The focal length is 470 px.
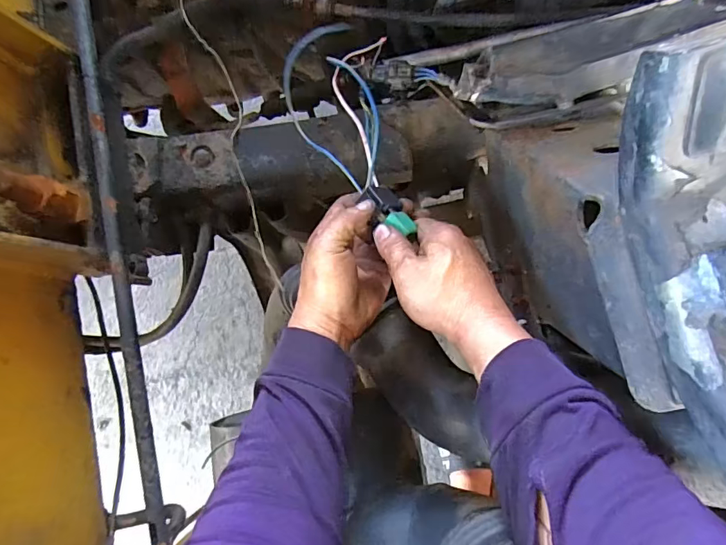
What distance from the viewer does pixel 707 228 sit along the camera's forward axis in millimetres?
231

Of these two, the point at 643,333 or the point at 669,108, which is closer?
the point at 669,108

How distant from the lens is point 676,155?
22.2 cm

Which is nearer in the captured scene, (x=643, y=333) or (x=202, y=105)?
(x=643, y=333)

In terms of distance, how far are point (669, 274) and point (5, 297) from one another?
1.460 ft

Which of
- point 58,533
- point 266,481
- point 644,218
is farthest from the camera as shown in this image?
point 58,533

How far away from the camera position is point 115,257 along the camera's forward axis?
0.405 metres

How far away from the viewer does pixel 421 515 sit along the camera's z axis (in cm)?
42.3

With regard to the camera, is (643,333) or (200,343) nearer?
(643,333)

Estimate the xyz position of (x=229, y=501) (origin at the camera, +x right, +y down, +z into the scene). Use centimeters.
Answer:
(-9.0, 15.4, 31.3)

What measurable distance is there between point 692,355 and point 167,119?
718mm

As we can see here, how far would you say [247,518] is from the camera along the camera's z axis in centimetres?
30.3

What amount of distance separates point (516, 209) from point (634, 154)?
0.618ft

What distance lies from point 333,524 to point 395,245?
21.1 centimetres

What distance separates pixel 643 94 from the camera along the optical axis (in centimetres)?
21.5

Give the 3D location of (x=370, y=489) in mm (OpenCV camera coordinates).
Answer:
(7, 208, 447)

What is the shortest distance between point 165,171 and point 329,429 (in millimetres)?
339

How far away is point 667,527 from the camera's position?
0.739 feet

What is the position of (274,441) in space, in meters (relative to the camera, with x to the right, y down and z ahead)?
(-0.064, 0.122, 0.337)

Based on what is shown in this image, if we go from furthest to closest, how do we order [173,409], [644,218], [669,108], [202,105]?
[173,409], [202,105], [644,218], [669,108]

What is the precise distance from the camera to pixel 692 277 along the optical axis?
9.00 inches

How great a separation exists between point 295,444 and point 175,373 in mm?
913

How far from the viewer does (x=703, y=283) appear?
0.226 m
